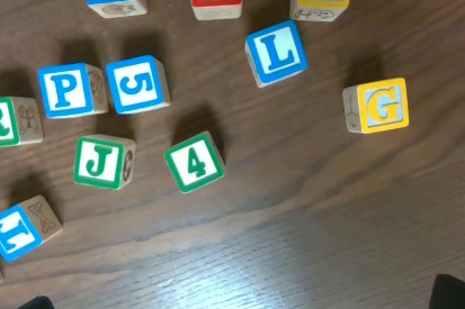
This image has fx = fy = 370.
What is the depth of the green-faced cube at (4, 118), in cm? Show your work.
Physical size ≈ 2.9 cm
Opposite edges: (2, 98), (8, 146)
Size in the image = √((8 − 2)² + (146 − 98)²) = 48 px
Depth = focal length × physical size / size in the image = 370 × 2.9 / 48 = 22.4 cm
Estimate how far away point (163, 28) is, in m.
0.24
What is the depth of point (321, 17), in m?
0.23
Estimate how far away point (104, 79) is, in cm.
24.5
